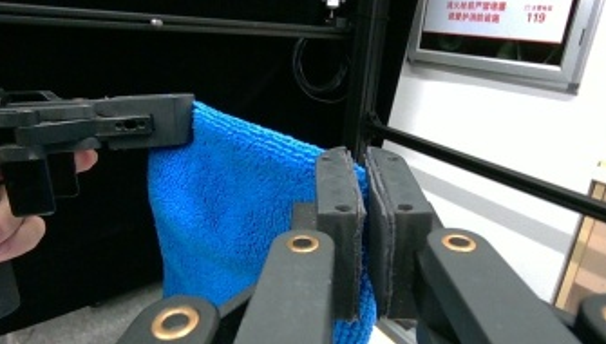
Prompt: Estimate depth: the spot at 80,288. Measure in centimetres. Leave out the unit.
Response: 131.9

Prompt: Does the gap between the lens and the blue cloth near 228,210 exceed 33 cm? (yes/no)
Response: no

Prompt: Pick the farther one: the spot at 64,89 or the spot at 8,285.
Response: spot at 64,89

